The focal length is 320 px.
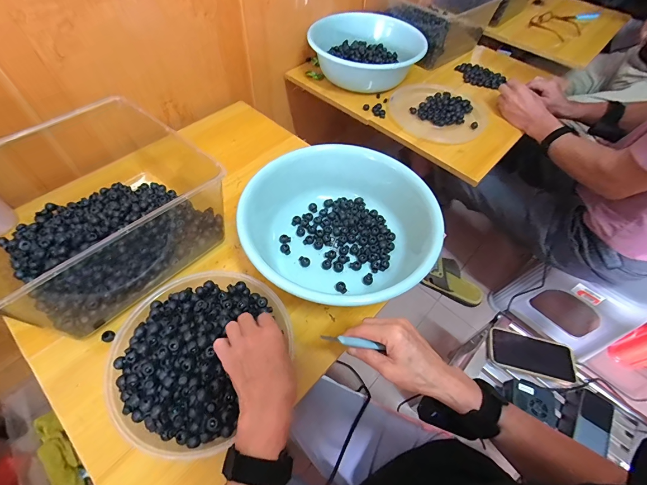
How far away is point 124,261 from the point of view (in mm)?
460

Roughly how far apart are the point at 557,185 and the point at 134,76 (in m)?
1.147

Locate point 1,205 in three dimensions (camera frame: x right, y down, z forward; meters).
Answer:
(-0.551, -0.063, 0.539)

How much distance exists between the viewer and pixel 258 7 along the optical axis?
71.6 centimetres

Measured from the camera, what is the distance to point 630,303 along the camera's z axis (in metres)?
0.767

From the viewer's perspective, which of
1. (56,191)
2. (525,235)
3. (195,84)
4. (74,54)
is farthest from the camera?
(525,235)

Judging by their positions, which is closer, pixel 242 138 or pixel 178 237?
pixel 178 237

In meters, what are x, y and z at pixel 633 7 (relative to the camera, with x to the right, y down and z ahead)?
(1.301, -0.985, 1.321)

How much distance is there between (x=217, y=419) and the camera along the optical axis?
0.360 metres

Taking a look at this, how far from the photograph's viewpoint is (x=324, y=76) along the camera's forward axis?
85.3 centimetres

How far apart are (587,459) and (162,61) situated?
34.48 inches

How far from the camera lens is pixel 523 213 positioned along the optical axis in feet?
2.614

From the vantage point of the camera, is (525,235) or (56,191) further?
(525,235)

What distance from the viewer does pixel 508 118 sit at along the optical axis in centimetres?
78.9

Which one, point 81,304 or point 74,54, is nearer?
point 81,304

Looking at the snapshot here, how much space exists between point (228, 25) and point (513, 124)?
707 mm

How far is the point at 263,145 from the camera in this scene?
0.701 m

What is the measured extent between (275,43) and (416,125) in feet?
1.363

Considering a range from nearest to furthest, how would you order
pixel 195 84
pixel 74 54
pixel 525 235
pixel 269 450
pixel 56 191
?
pixel 269 450 < pixel 74 54 < pixel 56 191 < pixel 195 84 < pixel 525 235

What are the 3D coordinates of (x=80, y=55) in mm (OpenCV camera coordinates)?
(-405, -312, 526)

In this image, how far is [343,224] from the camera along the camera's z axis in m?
0.567

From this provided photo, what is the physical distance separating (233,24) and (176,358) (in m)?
0.688

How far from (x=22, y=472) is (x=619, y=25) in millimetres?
2053
